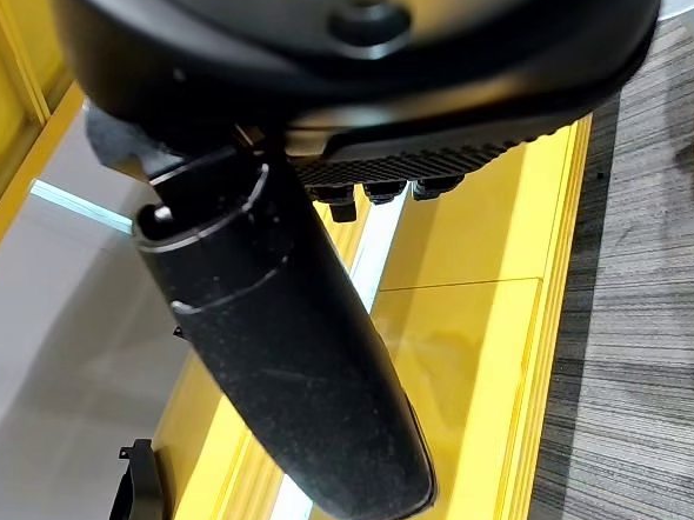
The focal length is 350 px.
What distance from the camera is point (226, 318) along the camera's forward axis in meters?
0.060

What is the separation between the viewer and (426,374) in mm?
664

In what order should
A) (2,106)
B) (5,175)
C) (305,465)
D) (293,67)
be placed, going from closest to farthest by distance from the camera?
1. (293,67)
2. (305,465)
3. (2,106)
4. (5,175)

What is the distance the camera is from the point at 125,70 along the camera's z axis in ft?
0.157

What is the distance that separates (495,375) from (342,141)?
1.893 feet

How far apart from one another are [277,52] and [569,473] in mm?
749

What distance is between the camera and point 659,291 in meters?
0.586

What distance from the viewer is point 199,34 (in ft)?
0.147

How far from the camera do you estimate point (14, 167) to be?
0.525m

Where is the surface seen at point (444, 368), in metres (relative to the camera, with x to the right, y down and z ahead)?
(0.175, 0.197, 0.636)

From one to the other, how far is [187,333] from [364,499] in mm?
54

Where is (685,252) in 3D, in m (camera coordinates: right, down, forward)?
(0.545, -0.012, 0.579)

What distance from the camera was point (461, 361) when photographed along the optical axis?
0.612m

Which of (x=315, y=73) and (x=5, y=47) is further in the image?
(x=5, y=47)

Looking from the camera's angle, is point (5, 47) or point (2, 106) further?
point (2, 106)

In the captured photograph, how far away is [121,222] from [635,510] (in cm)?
112.6

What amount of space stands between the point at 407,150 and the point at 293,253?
2.7cm

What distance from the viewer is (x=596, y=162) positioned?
774 mm

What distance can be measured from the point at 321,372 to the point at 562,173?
0.684 m

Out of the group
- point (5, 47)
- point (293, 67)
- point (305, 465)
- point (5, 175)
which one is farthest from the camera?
point (5, 175)

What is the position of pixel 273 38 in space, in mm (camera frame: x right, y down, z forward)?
(-9, -28, 46)

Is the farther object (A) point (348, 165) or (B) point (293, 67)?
(A) point (348, 165)

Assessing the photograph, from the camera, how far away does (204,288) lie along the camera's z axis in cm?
5.8
